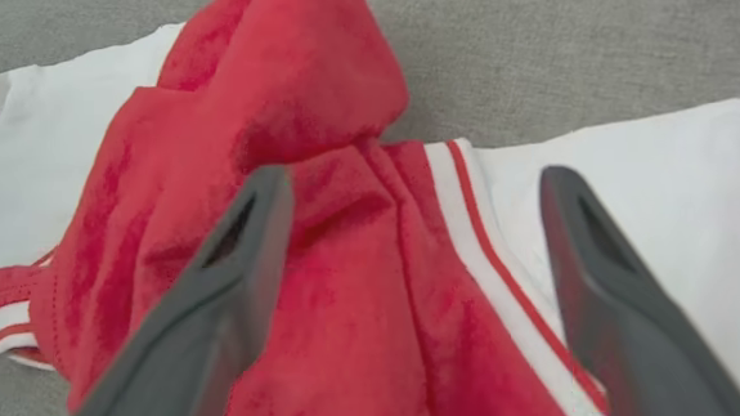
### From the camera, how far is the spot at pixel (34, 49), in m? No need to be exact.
About 0.36 m.

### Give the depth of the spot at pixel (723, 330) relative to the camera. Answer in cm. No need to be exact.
About 17 cm.

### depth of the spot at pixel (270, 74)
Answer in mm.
173 mm from the camera.

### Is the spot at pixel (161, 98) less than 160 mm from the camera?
no

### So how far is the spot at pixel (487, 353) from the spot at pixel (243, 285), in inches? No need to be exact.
4 in

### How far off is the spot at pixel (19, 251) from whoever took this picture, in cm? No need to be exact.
Depth: 29 cm.

